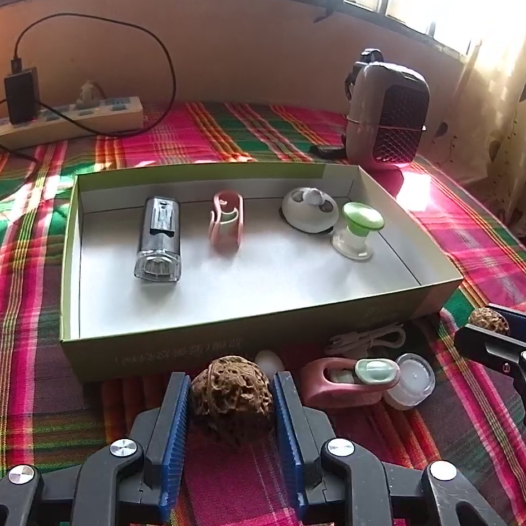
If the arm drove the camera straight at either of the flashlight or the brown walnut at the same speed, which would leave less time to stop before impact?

The brown walnut.

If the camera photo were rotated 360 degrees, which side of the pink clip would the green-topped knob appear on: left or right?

Right.

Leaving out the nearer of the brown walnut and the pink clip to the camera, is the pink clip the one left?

Yes.

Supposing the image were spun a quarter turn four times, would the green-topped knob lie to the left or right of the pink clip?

Right.

